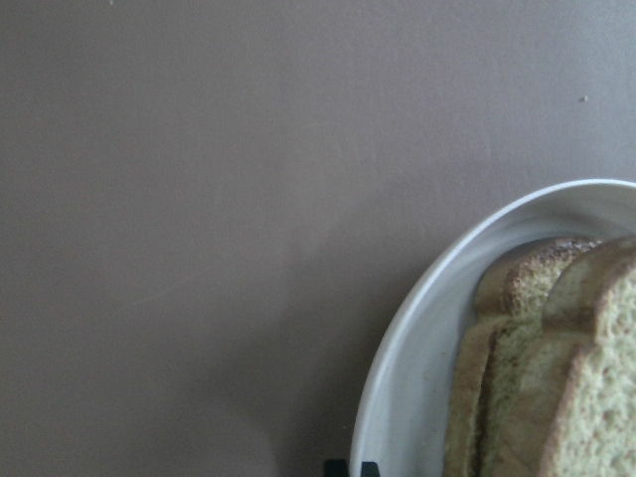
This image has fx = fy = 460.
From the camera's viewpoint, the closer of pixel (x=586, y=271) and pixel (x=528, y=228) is pixel (x=586, y=271).
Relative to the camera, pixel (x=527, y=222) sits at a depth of 0.184 metres.
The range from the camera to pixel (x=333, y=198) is 0.180 metres.
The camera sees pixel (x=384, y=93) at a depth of 0.187 metres.
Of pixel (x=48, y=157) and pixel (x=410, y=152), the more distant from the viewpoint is pixel (x=410, y=152).
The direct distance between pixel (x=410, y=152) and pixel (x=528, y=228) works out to 0.056 metres.
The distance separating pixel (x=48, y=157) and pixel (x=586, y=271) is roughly 0.181 metres.
